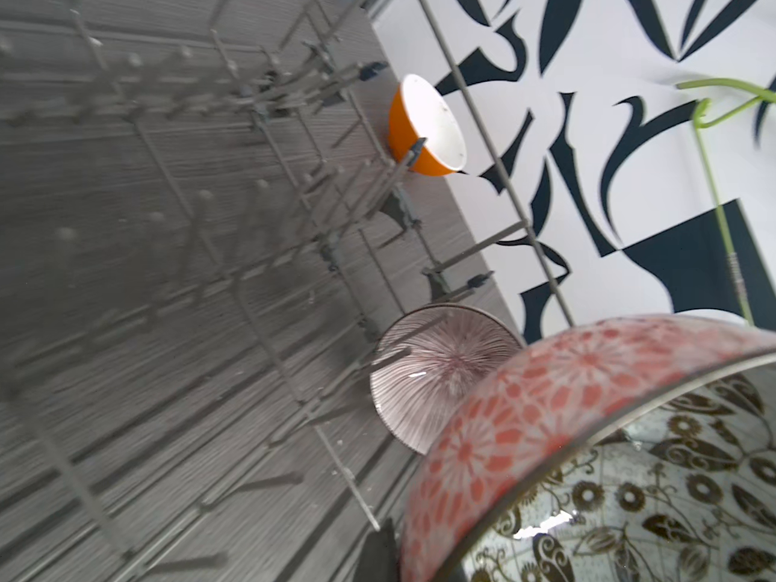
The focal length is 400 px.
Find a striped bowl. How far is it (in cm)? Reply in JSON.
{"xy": [439, 379], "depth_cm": 29.8}
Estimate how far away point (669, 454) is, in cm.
12.7
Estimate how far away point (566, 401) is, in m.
0.067
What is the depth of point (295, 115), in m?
0.389
